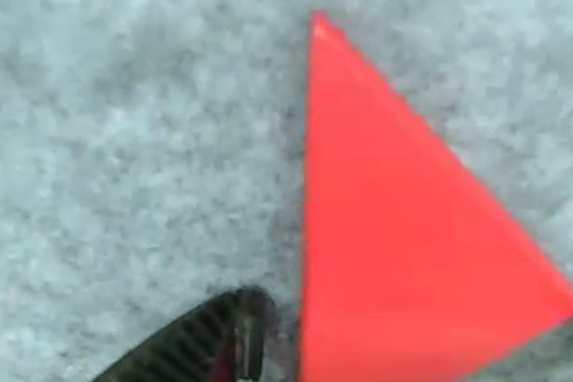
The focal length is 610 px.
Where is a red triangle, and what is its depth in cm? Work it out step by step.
Position in the image: (427, 284)
Endpoints: (305, 241), (536, 248)
Span in the image = √((536 - 305)² + (248 - 241)²) = 231 px
Real span ≈ 3.9 cm
Distance = focal length · real span / span in the image = 610 · 3.9 / 231 = 10.3 cm
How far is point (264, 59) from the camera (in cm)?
9.0
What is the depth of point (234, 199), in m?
0.103
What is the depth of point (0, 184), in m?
0.102
